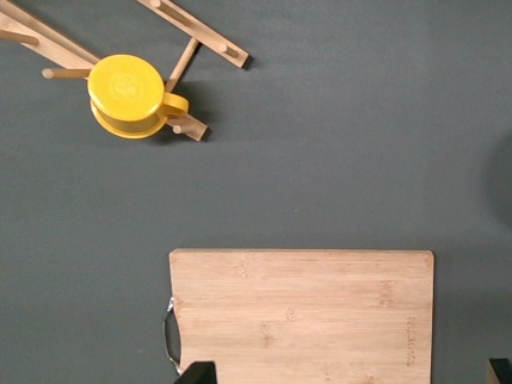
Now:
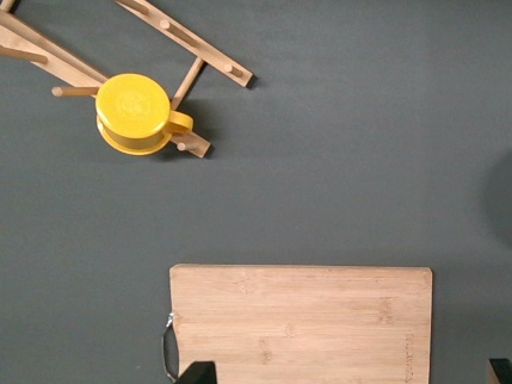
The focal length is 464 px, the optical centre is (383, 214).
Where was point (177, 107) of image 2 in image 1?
[172, 89]
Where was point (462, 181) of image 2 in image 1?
[464, 163]
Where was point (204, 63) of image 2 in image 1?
[199, 44]
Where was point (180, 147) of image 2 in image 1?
[176, 130]
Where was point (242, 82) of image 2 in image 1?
[238, 63]
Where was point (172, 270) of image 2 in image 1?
[171, 254]
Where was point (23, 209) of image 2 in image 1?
[21, 194]
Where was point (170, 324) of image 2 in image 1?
[170, 309]
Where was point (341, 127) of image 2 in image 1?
[340, 108]
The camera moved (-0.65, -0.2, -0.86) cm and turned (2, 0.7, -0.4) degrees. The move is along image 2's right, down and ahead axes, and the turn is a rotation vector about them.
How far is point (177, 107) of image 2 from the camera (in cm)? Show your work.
In image 1: (172, 89)
Lens distortion: small
Corrected for the turn = (172, 89) rotated by (-2, -0.7, 0.4) degrees = (168, 104)
Disparity in x = 168 − 177 = -9 px, too small to triangulate
Depth by eye ≈ 55.6 cm
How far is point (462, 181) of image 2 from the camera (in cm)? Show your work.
In image 1: (464, 163)
Lens distortion: small
Corrected for the turn = (464, 163) rotated by (-2, -0.7, 0.4) degrees = (458, 180)
Disparity in x = 458 − 462 = -4 px, too small to triangulate
Depth by eye ≈ 58.3 cm
